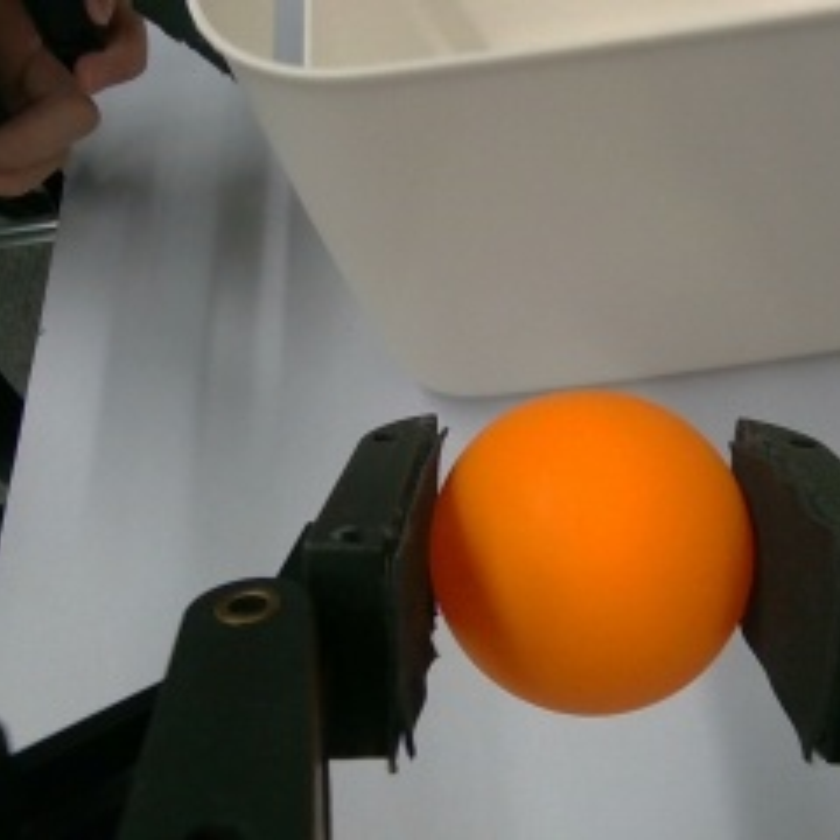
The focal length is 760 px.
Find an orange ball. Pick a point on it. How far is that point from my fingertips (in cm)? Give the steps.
Where the fingertips would meet: pixel (569, 464), depth ≈ 11.2 cm
Orange ball: pixel (589, 544), depth ≈ 8.0 cm
Ahead = object depth − fingertip depth = 8.0 − 11.2 = -3.2 cm
Right of the fingertips ≈ 0.0 cm
Down from the fingertips ≈ 0.7 cm
Straight-line distance = √(ahead² + right² + down²) = √((-3.2)² + 0.0² + 0.7²) = 3.3 cm
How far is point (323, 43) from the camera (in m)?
0.234
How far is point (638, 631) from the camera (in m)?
0.080
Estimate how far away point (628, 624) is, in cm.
8.0
